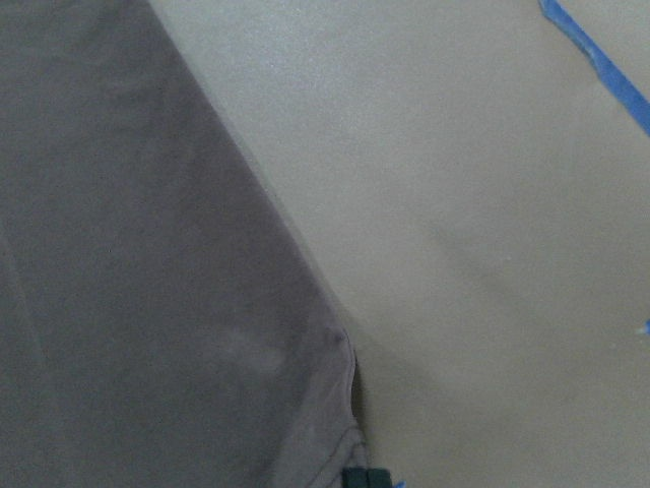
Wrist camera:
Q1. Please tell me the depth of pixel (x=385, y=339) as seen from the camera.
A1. Roughly 20.4 cm

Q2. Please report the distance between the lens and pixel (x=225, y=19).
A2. Roughly 24.8 cm

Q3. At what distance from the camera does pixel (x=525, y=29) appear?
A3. Roughly 22.7 cm

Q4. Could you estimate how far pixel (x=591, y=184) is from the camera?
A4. Roughly 20.8 cm

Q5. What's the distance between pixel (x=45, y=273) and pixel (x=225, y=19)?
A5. Roughly 15.8 cm

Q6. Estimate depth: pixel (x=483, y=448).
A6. Roughly 19.0 cm

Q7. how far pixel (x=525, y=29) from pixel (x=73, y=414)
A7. Roughly 27.8 cm

